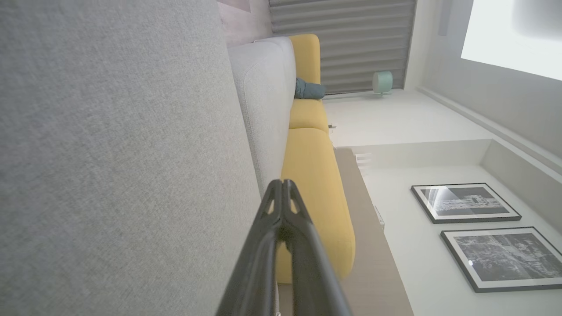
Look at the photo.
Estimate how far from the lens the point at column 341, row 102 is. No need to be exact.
128 in.
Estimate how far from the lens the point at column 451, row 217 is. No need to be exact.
60 in.
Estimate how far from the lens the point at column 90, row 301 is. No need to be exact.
5 in.
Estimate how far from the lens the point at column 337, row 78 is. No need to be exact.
142 in.
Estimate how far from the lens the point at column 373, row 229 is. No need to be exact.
47 in.
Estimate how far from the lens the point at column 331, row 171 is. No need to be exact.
47 in.
